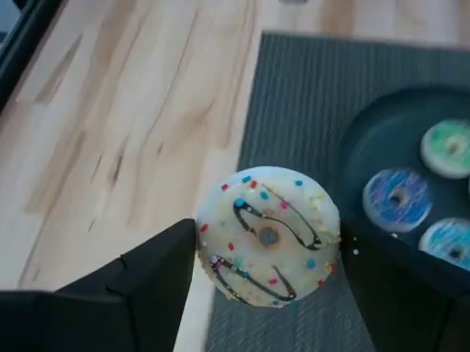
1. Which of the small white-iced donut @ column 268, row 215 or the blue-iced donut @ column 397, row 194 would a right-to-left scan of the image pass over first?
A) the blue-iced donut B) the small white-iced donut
A
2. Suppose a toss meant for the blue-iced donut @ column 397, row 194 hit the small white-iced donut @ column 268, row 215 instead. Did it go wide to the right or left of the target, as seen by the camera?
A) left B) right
A
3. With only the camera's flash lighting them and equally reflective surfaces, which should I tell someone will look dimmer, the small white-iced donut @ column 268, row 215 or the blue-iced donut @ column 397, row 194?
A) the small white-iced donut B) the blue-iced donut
B
